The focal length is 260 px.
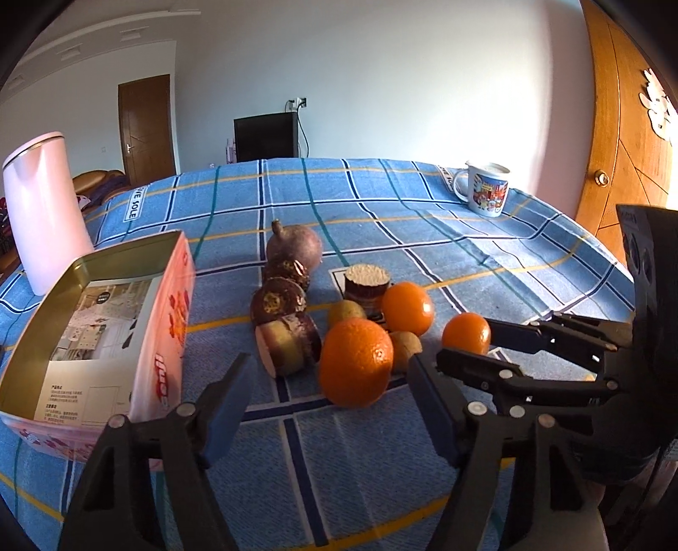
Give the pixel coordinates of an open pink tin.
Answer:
(85, 326)

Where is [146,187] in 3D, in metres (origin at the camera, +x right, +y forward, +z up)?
(-0.337, 0.357, 0.186)

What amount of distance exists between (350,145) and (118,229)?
142.3 cm

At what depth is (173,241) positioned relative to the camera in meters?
0.216

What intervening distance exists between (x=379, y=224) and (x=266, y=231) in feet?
0.492

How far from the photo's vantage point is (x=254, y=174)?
1.320 feet

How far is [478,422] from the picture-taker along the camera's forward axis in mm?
63

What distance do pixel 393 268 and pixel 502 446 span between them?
0.207 meters

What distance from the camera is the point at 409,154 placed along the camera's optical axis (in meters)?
1.214

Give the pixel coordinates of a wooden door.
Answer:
[623,140]

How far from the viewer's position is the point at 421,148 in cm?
114.8

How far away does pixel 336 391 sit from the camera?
0.117 m

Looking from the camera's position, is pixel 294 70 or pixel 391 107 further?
pixel 294 70

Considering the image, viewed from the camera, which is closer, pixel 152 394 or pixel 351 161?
pixel 152 394

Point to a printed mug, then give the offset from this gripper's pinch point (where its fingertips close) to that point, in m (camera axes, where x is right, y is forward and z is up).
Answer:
(487, 189), offset (0.292, 0.263, 0.223)

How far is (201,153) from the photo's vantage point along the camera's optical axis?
274.7 cm

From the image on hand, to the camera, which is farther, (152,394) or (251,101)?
(251,101)

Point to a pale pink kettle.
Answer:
(45,216)

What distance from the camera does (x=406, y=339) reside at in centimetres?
14.9

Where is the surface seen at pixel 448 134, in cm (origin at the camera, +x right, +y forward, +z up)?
(57.9, 102.0, 76.7)

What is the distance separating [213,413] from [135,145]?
457.1cm
